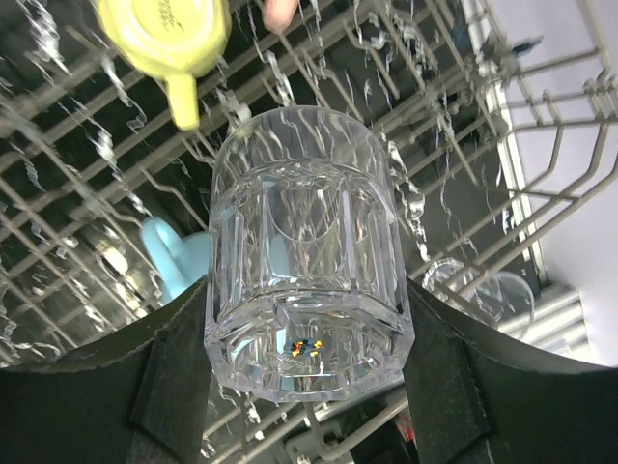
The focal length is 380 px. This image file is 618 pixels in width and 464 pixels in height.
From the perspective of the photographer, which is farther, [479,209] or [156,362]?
[479,209]

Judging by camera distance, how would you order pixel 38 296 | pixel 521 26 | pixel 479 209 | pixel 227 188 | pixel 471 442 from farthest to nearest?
pixel 479 209 → pixel 38 296 → pixel 521 26 → pixel 227 188 → pixel 471 442

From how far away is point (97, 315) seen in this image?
0.380m

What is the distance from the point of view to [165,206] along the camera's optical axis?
1.219 feet

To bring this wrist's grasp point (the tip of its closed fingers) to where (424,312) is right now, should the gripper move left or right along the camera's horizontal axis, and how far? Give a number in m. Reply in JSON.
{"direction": "right", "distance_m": 0.033}

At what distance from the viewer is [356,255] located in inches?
4.48

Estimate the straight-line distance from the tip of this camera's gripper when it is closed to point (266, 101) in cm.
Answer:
27.0

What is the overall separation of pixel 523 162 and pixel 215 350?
1.367ft

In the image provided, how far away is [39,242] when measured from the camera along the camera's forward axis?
357 millimetres

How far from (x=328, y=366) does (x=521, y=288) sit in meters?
0.431

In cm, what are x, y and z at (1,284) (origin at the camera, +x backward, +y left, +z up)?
(-35.8, 29.8, -4.6)

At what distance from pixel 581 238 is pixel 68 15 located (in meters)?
0.567

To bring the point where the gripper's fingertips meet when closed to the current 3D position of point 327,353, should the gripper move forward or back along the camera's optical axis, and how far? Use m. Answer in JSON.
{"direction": "back", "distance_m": 0.031}

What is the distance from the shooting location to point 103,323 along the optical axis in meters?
0.383

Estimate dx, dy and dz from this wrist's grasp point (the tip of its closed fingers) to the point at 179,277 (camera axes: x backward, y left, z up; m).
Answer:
(-0.109, 0.090, -0.009)

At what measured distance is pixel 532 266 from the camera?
469 millimetres

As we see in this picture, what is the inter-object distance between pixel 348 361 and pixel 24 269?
37.5cm

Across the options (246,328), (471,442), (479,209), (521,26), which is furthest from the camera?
(479,209)

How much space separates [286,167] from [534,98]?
12.23 inches

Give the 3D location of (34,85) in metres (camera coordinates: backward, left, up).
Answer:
(-0.331, 0.247, 0.133)

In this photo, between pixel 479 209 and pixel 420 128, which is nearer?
pixel 420 128

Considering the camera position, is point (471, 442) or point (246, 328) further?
point (246, 328)

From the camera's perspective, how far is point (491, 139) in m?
0.397

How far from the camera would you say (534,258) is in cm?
46.9

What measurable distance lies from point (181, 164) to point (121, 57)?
0.350 ft

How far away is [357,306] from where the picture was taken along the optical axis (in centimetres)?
10.4

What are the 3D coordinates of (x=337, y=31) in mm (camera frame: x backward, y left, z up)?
(-367, -24, 200)
